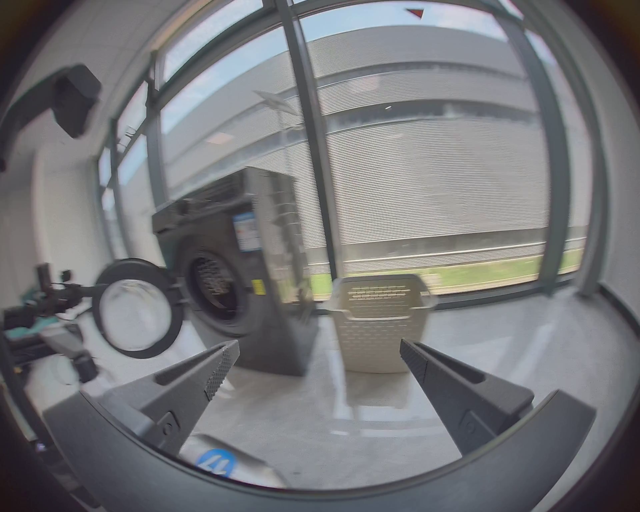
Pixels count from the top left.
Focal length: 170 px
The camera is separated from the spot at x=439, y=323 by 80cm.
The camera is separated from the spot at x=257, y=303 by 56cm.
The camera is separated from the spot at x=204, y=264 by 61cm.
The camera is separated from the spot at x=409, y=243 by 89cm.
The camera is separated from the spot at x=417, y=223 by 84cm.
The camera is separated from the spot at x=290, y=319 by 60cm.
